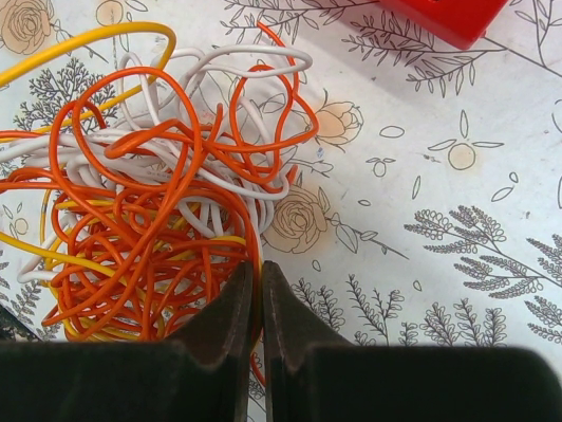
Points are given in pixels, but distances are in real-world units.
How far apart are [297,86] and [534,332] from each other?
0.401 feet

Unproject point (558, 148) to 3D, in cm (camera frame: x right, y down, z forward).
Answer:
(9.4, -2.1, 14.4)

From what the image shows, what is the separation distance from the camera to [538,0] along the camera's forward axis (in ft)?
0.470

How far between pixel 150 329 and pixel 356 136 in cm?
9.9

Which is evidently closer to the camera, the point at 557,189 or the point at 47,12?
the point at 557,189

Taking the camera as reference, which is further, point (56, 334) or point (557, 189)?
point (56, 334)

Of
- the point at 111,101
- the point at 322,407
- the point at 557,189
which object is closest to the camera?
the point at 322,407

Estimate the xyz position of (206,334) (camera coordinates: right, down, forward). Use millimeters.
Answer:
(-15, 25, 82)

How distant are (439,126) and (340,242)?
0.179 ft

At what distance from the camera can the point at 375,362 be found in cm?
3.3

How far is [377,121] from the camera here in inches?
6.06

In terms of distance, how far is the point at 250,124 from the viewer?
0.531 ft

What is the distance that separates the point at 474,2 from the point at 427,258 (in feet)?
0.272

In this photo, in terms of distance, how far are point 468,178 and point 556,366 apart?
7.2 cm

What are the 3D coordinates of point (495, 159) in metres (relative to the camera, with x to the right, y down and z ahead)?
(0.075, -0.018, 0.147)

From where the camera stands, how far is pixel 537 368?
0.109 feet

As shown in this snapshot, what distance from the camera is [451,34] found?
0.398 feet

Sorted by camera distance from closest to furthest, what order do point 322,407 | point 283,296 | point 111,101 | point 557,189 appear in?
point 322,407, point 283,296, point 557,189, point 111,101

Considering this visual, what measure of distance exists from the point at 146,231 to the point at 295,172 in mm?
65

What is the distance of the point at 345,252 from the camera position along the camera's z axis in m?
0.158

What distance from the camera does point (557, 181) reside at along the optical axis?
0.473ft

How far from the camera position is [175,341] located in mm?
79

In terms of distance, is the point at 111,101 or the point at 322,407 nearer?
the point at 322,407
